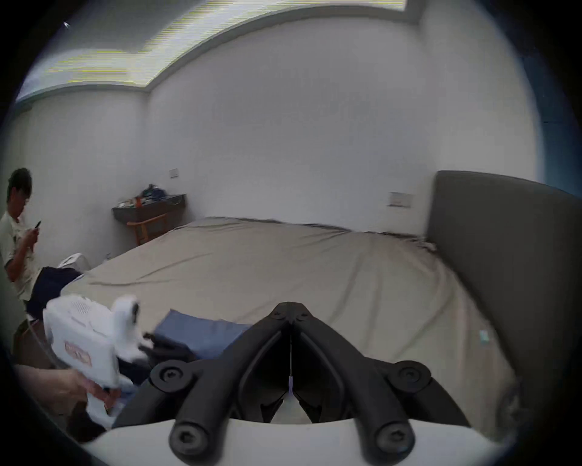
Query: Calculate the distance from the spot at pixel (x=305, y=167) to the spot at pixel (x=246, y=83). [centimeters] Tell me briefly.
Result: They're about 91.6 cm apart.
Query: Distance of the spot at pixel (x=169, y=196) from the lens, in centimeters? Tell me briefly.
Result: 156.6 cm.
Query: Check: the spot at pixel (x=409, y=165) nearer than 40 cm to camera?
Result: no
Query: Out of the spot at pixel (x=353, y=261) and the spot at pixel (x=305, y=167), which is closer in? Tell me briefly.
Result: The spot at pixel (x=353, y=261), by the look of it.
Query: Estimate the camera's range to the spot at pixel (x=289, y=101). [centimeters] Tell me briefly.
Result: It's 103.1 cm away.
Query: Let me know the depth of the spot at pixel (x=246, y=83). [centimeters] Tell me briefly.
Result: I'd say 104.9 cm.
